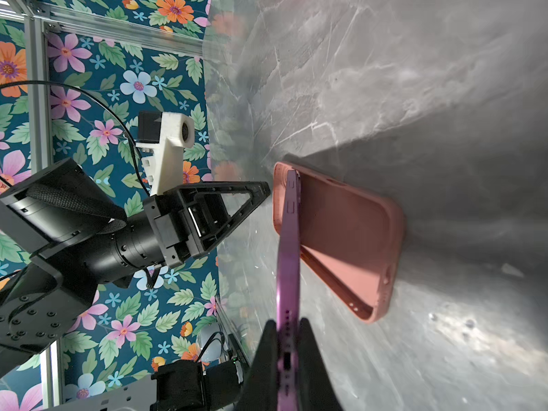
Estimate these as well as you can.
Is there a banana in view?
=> No, there isn't.
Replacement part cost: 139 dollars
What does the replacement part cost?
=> 139 dollars
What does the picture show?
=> A gripper holds a thin purple phone at a pink phone case on a grey surface, with another black robot arm and a floral backdrop to the left.
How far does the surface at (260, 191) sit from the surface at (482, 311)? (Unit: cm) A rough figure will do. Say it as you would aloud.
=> Seventeen centimetres.
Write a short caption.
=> A robot gripper brings a purple phone to a pink case.
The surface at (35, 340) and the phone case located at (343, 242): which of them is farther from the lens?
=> The surface at (35, 340).
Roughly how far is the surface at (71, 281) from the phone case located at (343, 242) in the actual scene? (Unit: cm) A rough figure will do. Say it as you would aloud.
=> Twenty-six centimetres.
